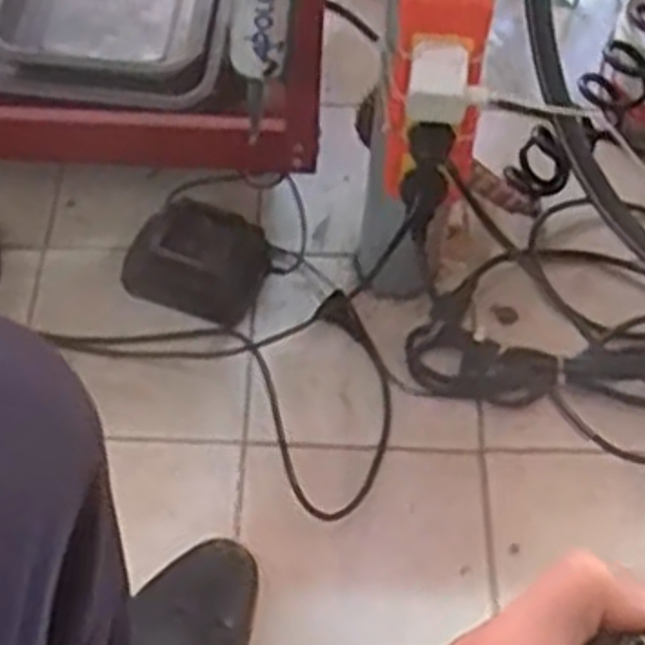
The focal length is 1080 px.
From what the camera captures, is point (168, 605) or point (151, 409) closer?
point (168, 605)

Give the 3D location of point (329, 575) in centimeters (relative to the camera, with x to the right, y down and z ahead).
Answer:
(0.5, 19.0, 83.1)

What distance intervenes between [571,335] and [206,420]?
32.3 centimetres

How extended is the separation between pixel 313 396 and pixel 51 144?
13.50 inches

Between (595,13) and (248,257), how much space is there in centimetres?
50.8

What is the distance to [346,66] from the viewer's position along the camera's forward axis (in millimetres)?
1135

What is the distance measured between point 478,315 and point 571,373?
0.092 m

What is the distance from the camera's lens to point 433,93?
0.661m

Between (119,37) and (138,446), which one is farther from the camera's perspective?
(119,37)

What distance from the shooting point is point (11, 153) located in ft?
3.285

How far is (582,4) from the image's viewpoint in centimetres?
117.1

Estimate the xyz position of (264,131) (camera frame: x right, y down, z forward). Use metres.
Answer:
(-0.052, -0.170, 0.954)

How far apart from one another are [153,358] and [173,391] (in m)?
0.037

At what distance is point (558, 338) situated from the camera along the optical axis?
0.944m

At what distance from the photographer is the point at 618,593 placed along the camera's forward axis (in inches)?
11.40

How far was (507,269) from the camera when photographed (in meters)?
0.974

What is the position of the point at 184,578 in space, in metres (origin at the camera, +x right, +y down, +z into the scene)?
(-0.101, 0.187, 0.800)

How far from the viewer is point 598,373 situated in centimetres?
93.0

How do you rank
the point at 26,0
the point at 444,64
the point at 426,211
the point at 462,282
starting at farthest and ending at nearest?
the point at 26,0 > the point at 462,282 > the point at 426,211 > the point at 444,64

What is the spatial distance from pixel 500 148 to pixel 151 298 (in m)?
0.406

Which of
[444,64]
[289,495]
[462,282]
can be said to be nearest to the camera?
[444,64]

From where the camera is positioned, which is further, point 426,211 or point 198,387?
point 198,387

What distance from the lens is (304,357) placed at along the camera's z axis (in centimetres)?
94.3
